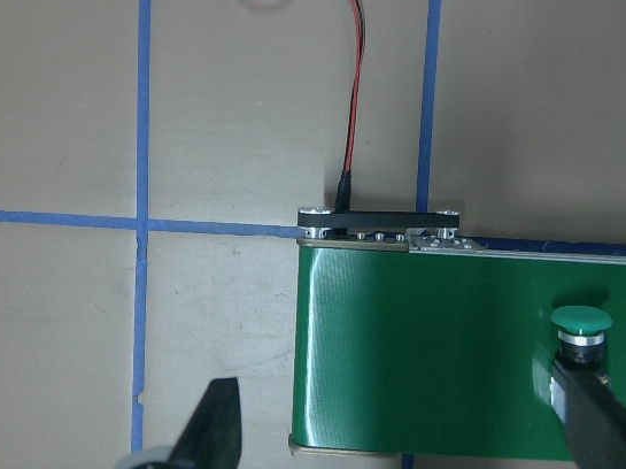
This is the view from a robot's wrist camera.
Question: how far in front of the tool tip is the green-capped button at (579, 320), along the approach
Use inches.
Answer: 8.0 inches.

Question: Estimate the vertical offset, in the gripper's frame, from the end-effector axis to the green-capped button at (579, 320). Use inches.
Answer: Down 2.0 inches.

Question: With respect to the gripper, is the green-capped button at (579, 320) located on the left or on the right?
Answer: Right.

